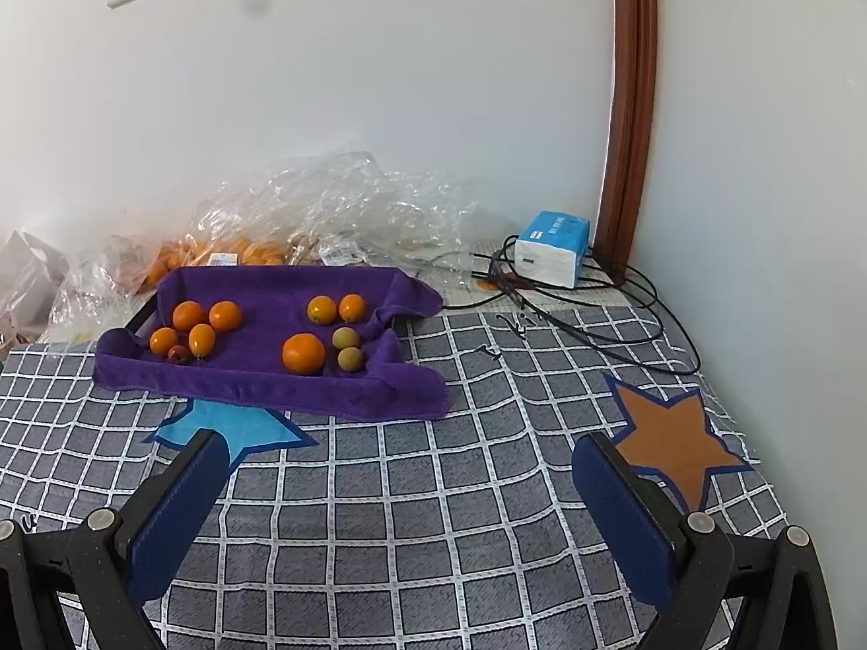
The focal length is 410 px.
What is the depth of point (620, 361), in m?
0.404
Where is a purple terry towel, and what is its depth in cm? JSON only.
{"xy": [368, 399], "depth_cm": 34.7}
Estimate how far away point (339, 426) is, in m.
0.351
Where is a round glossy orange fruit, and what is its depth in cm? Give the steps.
Pixel: (302, 351)
Endpoints: (282, 354), (325, 354)
Apparent size = 325 − 282 = 43 px
Actual size ≈ 4.2 cm
Distance from the camera = focal length × actual size ÷ apparent size = 410 × 4.2 ÷ 43 = 40.0 cm
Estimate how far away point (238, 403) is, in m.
0.366
